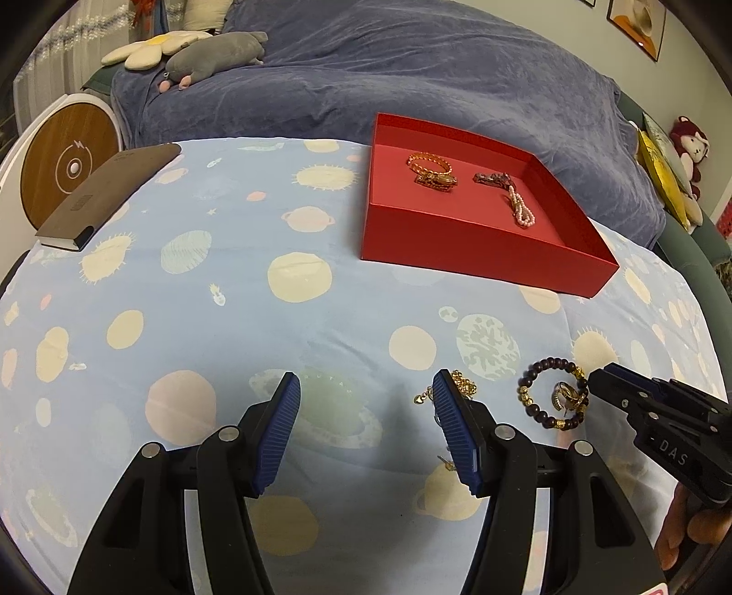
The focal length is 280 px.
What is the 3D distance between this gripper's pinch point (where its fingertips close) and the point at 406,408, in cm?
3.4

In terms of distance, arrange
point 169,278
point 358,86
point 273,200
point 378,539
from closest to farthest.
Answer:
point 378,539 < point 169,278 < point 273,200 < point 358,86

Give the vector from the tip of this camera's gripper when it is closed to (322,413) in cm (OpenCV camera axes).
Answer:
(-2.3, 2.0, 0.9)

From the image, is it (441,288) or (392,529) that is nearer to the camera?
(392,529)

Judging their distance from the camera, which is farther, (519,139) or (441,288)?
(519,139)

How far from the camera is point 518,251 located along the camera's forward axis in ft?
0.620

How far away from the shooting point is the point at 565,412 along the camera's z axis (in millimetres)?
154

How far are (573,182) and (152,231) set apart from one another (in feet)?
3.381

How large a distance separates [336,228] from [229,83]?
2.734 feet

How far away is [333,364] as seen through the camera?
0.516 ft

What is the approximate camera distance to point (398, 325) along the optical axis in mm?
179

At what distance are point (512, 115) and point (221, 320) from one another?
39.53 inches

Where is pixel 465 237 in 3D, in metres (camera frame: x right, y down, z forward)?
(0.067, -0.048, 0.184)

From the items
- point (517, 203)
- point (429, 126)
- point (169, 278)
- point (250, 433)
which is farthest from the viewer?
point (429, 126)

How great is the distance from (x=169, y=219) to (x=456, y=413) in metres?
0.276

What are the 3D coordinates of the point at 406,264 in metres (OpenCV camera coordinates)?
(0.029, -0.032, 0.209)

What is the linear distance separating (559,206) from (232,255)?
1.186 ft

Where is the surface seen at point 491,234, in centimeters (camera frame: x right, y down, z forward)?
(8.6, -5.1, 17.9)

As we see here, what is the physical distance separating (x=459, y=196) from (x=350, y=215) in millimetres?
137

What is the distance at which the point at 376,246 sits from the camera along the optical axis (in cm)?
19.7

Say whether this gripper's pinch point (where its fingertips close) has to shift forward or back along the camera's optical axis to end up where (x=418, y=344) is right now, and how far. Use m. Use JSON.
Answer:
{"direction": "forward", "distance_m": 0.042}

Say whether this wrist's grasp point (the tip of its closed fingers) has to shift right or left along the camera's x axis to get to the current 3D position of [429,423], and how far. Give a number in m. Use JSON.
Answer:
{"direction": "right", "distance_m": 0.034}

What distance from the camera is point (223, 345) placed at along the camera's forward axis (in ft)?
0.501

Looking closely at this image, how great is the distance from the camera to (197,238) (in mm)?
200

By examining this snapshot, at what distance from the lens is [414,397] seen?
152 mm

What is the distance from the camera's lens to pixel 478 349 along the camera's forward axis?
0.575 feet

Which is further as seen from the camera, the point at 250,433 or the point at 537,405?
the point at 537,405
